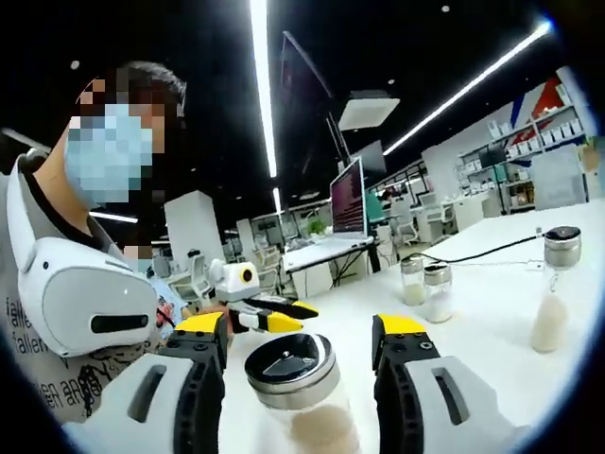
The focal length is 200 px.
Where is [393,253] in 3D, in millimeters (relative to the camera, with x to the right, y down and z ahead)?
(1038, 298, 2040)

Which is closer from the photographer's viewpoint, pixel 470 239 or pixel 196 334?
pixel 196 334

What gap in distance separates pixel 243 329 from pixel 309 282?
181.0 cm

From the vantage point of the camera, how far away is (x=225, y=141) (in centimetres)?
311.7

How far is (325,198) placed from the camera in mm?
5028

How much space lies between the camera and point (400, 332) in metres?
0.077

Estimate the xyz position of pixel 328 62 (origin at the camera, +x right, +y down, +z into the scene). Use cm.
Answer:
(34.1, -199.2, 181.0)

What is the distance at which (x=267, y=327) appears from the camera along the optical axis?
0.258 meters

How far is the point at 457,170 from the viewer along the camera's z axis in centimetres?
374.7

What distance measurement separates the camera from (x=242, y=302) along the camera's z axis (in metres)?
0.309

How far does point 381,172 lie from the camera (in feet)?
5.600

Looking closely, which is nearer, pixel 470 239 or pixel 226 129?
pixel 470 239

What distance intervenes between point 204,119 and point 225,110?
0.357m

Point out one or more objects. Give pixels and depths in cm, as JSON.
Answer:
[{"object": "seasoning bottle", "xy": [301, 392], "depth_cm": 7.4}]

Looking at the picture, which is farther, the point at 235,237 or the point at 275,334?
the point at 235,237

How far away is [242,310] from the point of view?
0.277m

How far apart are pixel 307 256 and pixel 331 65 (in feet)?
8.069

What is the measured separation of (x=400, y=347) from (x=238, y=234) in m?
5.523
